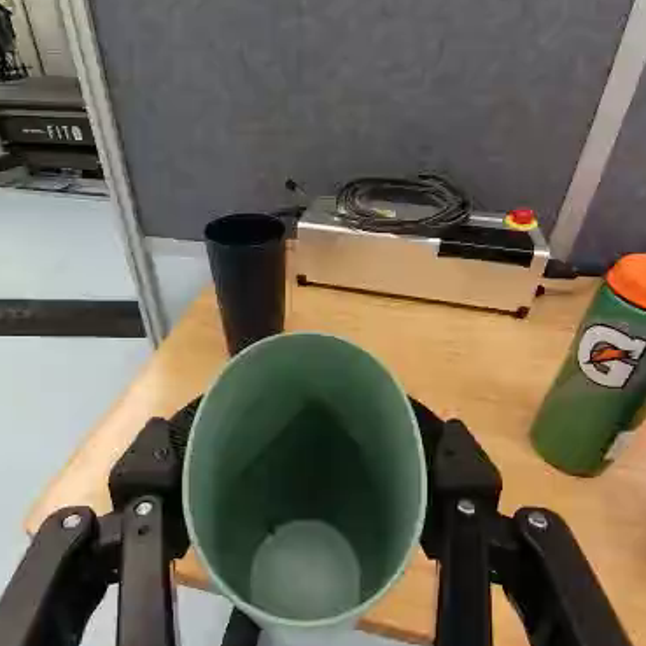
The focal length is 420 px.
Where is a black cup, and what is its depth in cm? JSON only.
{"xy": [240, 254], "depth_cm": 40.9}
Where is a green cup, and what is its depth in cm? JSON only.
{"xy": [305, 491], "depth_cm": 21.3}
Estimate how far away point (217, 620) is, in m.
0.89
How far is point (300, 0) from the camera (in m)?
0.62
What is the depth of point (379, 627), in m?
0.30
